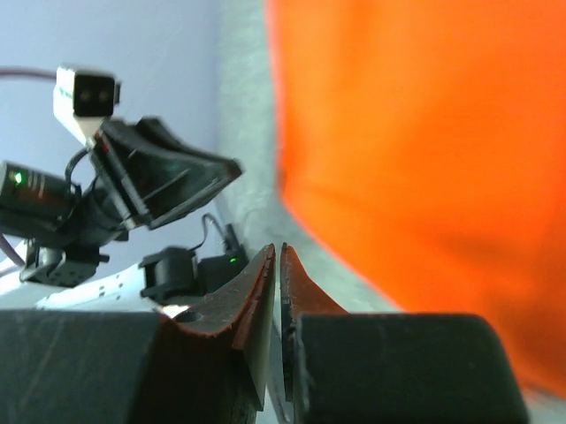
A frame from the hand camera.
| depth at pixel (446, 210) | 153 mm |
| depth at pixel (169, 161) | 287 mm |
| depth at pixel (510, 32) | 118 mm |
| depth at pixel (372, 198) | 196 mm |
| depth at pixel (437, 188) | 156 mm |
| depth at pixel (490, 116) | 129 mm |
